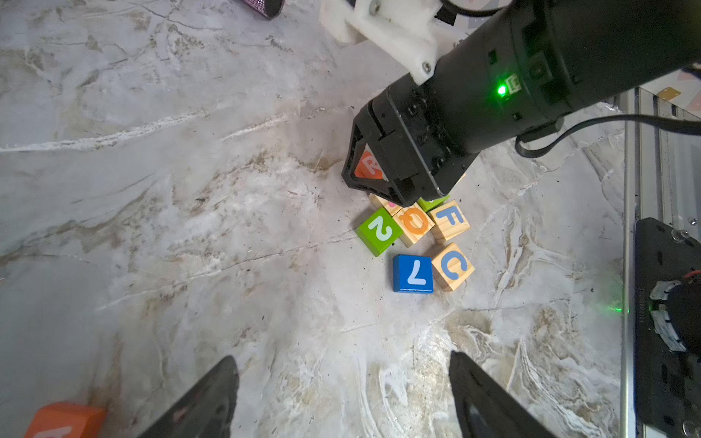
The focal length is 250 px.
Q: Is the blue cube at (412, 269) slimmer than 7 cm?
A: Yep
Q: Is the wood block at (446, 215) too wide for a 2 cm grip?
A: Yep
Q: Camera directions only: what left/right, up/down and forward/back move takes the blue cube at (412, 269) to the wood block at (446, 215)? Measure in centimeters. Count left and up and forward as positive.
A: -3.8, +4.4, +2.2
